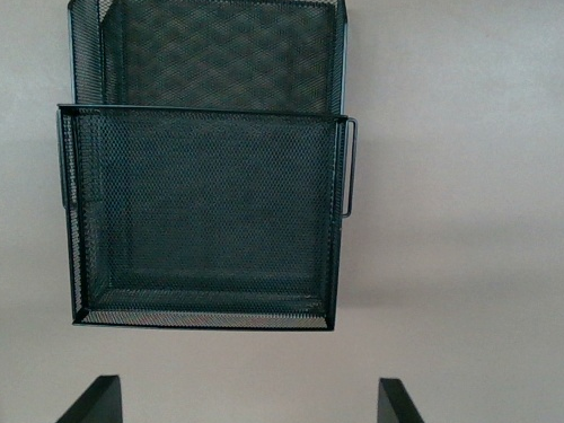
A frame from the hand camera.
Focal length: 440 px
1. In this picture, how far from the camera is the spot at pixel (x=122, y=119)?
Looks like 487 mm.
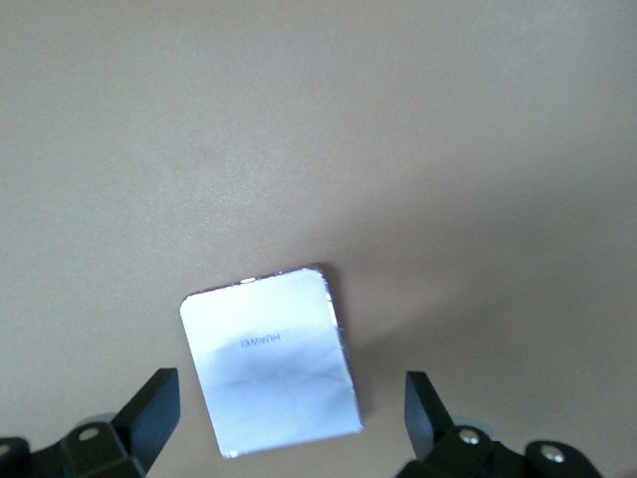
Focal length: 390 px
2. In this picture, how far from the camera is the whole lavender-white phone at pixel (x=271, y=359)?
Looks like 192 mm.
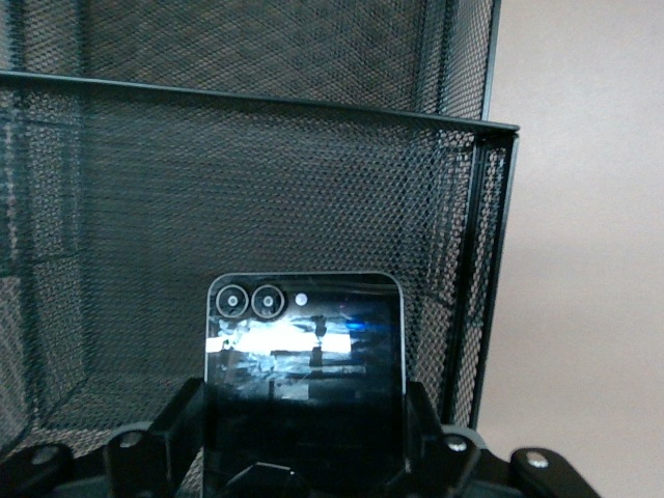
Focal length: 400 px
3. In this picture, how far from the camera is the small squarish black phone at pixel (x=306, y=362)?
Looks like 147 mm.
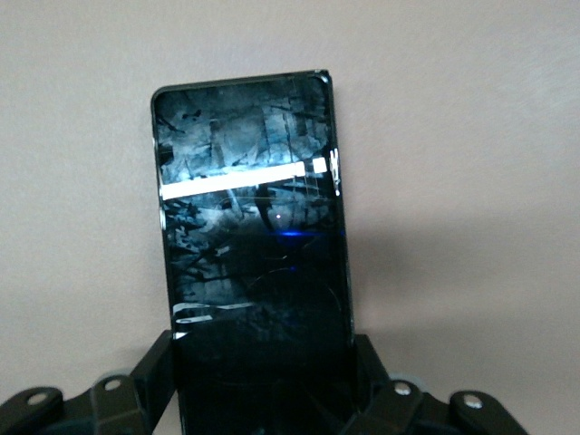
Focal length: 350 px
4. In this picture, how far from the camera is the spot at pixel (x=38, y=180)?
Looks like 154 mm.
